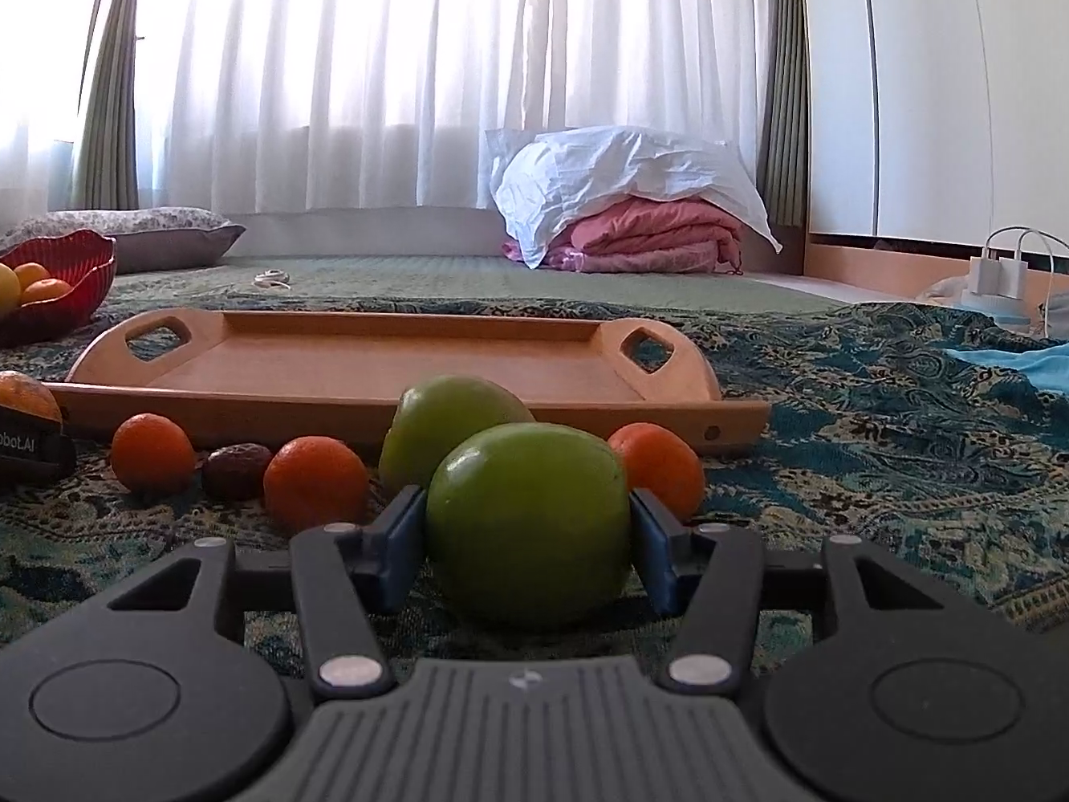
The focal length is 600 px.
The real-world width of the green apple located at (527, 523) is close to 41 mm.
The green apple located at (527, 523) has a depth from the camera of 111 mm.
